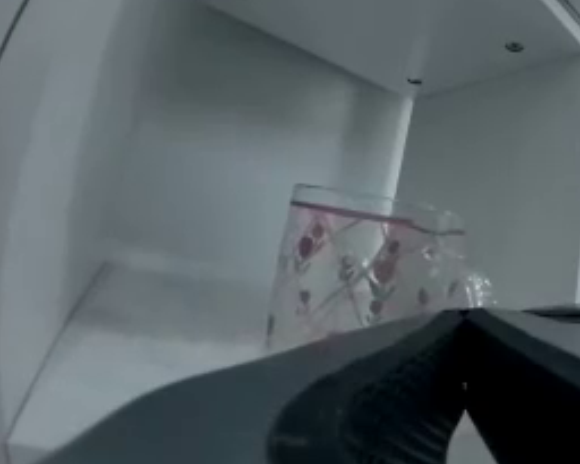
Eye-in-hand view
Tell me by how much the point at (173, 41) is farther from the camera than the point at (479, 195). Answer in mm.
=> 42 millimeters
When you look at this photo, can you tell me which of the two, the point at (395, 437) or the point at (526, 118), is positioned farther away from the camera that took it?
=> the point at (526, 118)
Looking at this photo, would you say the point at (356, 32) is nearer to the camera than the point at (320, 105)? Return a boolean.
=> true
